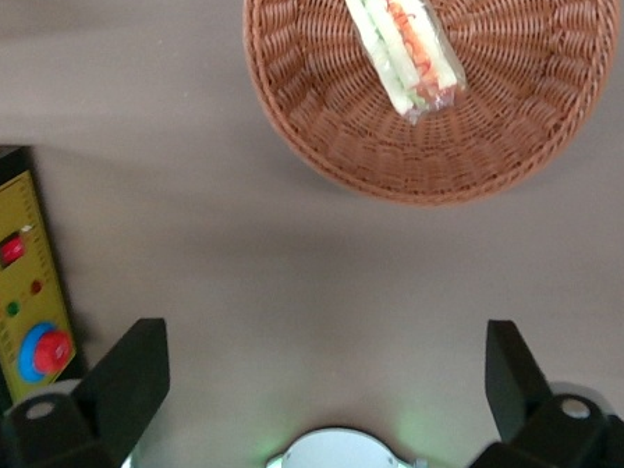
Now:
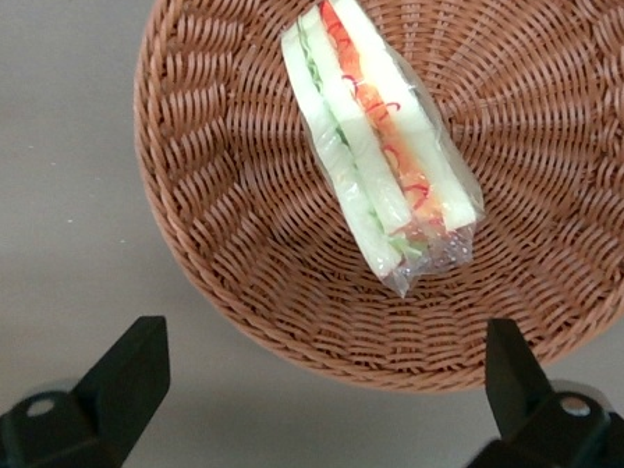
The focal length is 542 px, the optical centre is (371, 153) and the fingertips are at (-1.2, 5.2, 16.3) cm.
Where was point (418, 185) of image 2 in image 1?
[424, 63]
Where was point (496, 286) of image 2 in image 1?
[476, 142]
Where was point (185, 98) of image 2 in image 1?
[274, 8]
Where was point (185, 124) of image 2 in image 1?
[274, 26]
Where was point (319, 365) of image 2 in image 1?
[356, 187]
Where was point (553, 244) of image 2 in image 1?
[515, 114]
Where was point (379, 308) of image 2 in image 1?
[397, 155]
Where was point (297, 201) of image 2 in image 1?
[343, 81]
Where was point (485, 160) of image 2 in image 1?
[471, 56]
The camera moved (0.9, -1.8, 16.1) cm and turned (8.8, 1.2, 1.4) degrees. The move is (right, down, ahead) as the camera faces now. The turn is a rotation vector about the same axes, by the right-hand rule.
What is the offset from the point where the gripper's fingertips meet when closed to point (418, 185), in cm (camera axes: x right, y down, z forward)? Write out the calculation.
In image 1: (424, 63)
Lens distortion: small
With the camera's turn undone = (424, 63) rotated by (-8.8, -1.2, -1.4) degrees = (411, 146)
Shift in y = 146 - 185 = -39 px
Pixels from centre = 146 - 153 = -7 px
Depth = (focal length * move down - pixels from centre * move ahead) / shift = (542 * (-1.8) - (-7) * 16.1) / (-39) = (-975.6 - (-112.7)) / (-39) = -862.9 / (-39) = 22.1 cm
Right of the camera = (x - centre x) * depth / focal length = (418 - 371) * 22.1 / 542 = 1.9 cm
Down from the camera = (y - centre y) * depth / focal length = (185 - 153) * 22.1 / 542 = 1.3 cm
From the fingertips = (right, down, depth) - fingertips = (1.9, 1.3, 22.1) - (-1.2, 5.2, 16.3) = (3.1, -3.9, 5.8) cm
Between the fingers? no
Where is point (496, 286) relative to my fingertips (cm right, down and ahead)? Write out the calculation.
In image 1: (476, 142)
Lens distortion: small
With the camera's turn undone = (476, 142) rotated by (-8.8, -1.2, -1.4) degrees = (466, 223)
Shift in y = 223 - 286 = -63 px
Pixels from centre = 223 - 153 = 70 px
Depth = (focal length * move down - pixels from centre * move ahead) / shift = (542 * (-1.8) - 70 * 16.1) / (-63) = (-975.6 - 1127) / (-63) = -2102.6 / (-63) = 33.4 cm
Right of the camera = (x - centre x) * depth / focal length = (496 - 371) * 33.4 / 542 = 7.7 cm
Down from the camera = (y - centre y) * depth / focal length = (286 - 153) * 33.4 / 542 = 8.2 cm
From the fingertips = (right, down, depth) - fingertips = (7.7, 8.2, 33.4) - (-1.2, 5.2, 16.3) = (8.9, 3.0, 17.1) cm
Between the fingers? no
